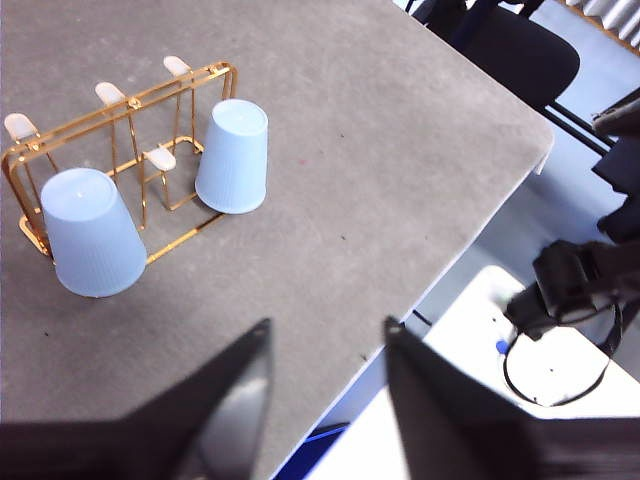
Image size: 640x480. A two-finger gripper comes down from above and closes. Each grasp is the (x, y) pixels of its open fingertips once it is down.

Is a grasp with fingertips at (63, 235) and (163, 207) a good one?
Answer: No

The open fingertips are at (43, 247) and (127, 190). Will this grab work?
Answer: Yes

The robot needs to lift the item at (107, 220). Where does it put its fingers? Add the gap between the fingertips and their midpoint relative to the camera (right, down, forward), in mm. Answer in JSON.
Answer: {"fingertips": [[34, 237], [140, 213]], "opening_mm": 83, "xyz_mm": [-203, -14, 389]}

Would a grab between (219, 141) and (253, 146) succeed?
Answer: No

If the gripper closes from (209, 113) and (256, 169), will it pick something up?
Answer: No

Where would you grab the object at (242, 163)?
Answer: [[196, 137], [275, 151]]

